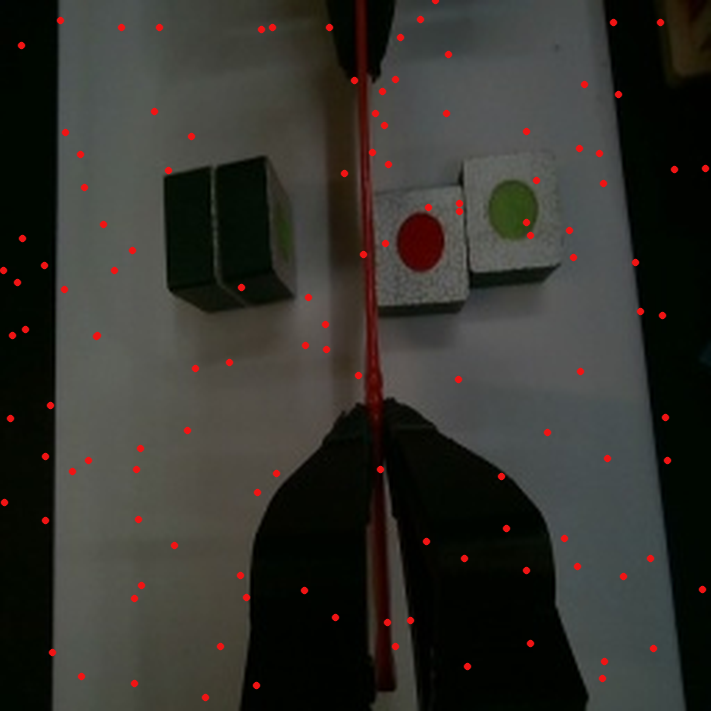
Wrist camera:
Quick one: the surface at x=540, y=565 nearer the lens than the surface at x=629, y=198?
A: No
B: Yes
B
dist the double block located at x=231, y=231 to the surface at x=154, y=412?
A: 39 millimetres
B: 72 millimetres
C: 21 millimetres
B
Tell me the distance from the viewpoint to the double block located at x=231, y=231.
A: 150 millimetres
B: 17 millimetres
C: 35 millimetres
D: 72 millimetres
A
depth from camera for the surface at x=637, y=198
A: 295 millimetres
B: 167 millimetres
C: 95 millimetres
B
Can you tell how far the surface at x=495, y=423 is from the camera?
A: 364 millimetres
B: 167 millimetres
B
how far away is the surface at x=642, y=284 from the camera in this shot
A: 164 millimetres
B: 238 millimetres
A
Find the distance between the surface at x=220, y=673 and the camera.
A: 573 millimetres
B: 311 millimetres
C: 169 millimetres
C
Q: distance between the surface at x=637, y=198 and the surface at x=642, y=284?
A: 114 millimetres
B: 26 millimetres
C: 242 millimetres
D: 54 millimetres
B
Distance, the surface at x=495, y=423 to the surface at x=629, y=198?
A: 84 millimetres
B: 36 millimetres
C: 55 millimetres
A
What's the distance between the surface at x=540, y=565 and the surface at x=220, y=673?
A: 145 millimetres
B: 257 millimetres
A
